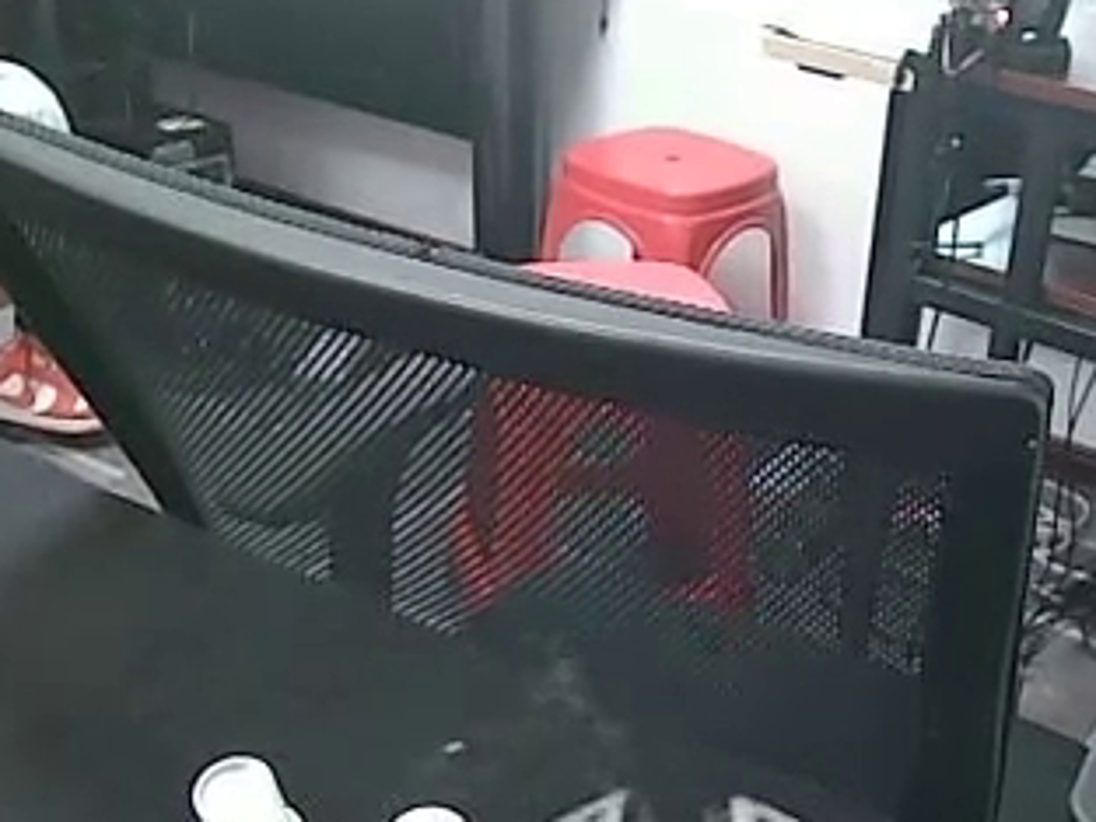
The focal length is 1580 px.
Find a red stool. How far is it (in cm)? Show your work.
Position in the image: (677, 194)
Endpoints: (560, 178), (786, 240)
Span in pixels = sqrt((786 - 560)^2 + (240 - 178)^2) = 234 px
Actual span: about 28.8 cm
Depth = focal length * actual span / span in pixels = 1580 * 28.8 / 234 = 194.5 cm
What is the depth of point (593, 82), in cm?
211.4
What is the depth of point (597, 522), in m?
0.523
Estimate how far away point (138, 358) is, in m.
0.574
